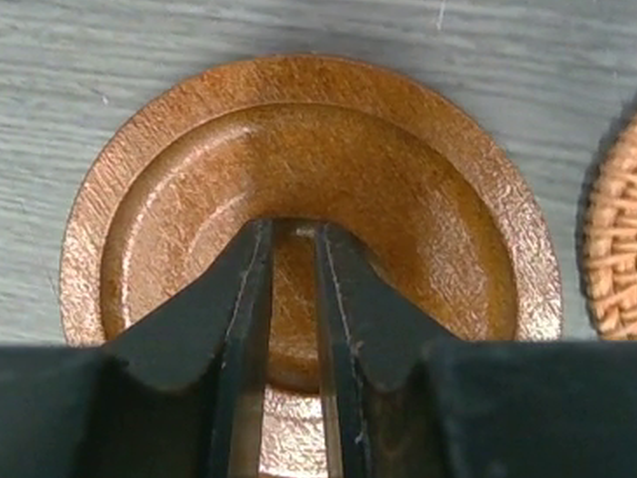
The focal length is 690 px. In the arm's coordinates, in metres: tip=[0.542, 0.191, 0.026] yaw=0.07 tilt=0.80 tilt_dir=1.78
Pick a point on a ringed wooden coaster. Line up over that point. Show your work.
Ringed wooden coaster: pixel (301, 140)
Spot straight below the gripper: (291, 234)
Gap right in the image ≈ 0.002 m
Gap up in the image ≈ 0.021 m
Image right, in the arm's axes = (cos(yaw), sin(yaw)) = (cos(0.07), sin(0.07)) = (0.998, 0.070)
Image up, in the arm's axes = (-sin(yaw), cos(yaw)) = (-0.070, 0.998)
Move = gap right × image right + gap up × image up = 0.002 × (0.998, 0.070) + 0.021 × (-0.070, 0.998) = (0.001, 0.021) m
New position = tip + move = (0.542, 0.191) + (0.001, 0.021) = (0.543, 0.212) m
Distance to move = √(0.001² + 0.021²) = 0.021 m
Already lined up (within 0.02 m)? 0.021 ≥ 0.02, so no
